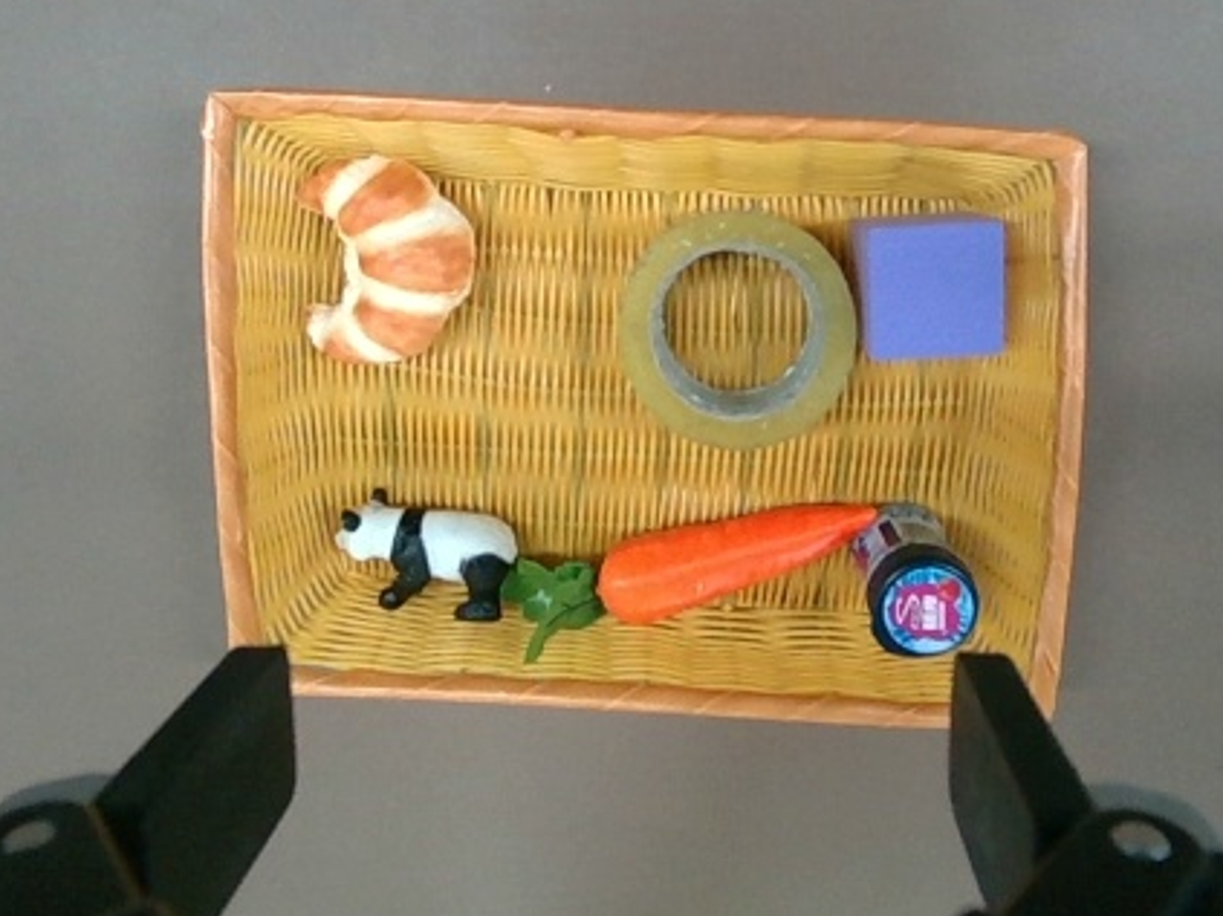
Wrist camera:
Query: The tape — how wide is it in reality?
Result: 10.9cm.
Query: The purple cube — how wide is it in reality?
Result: 6.5cm.
